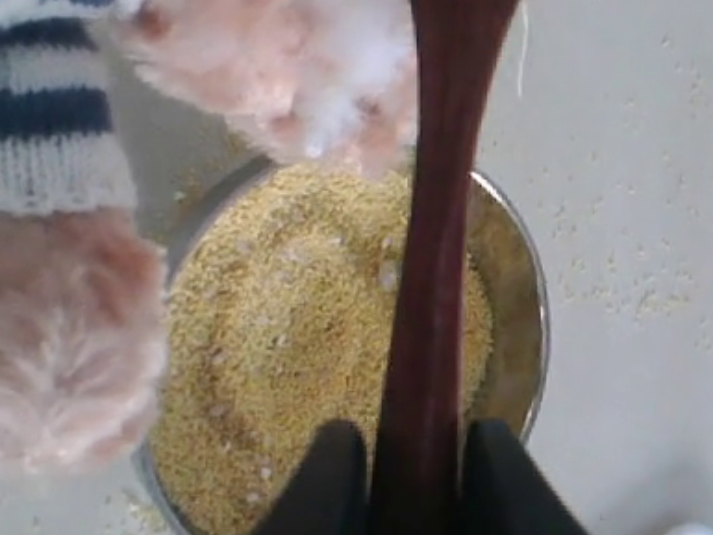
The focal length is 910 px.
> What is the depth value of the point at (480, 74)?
11.7 cm.
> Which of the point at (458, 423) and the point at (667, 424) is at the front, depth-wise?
The point at (458, 423).
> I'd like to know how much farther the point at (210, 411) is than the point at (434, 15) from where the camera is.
15.3 cm.
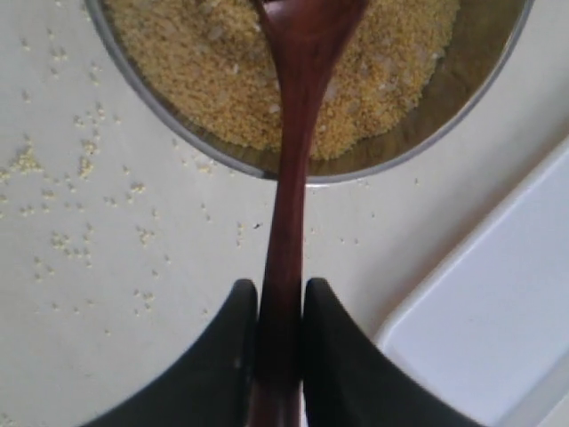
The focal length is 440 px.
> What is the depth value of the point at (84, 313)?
18.8 cm.
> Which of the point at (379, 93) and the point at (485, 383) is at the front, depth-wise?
The point at (379, 93).
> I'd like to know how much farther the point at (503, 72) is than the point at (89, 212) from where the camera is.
5.9 cm.
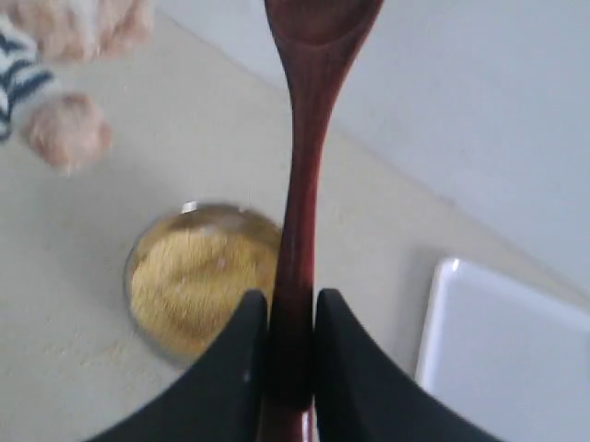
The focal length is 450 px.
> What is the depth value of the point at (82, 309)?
37.7 cm.
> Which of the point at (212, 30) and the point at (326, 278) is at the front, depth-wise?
The point at (326, 278).
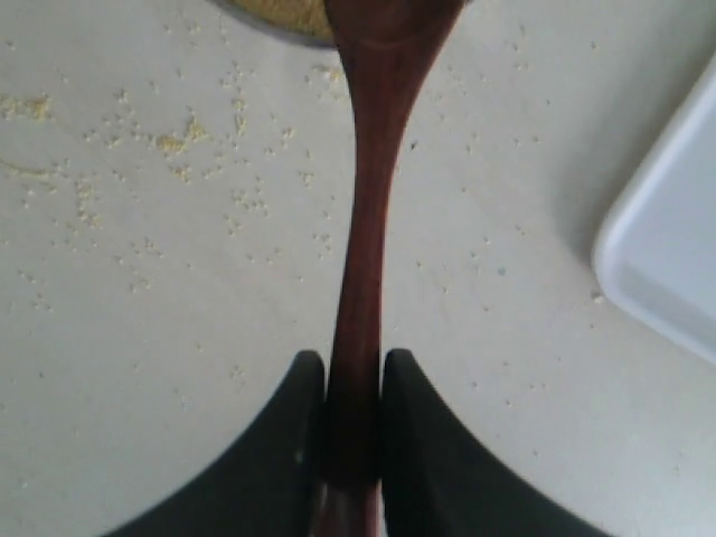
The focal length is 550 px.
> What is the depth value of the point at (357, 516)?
9.7 cm.
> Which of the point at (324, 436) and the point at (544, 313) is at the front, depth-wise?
The point at (324, 436).
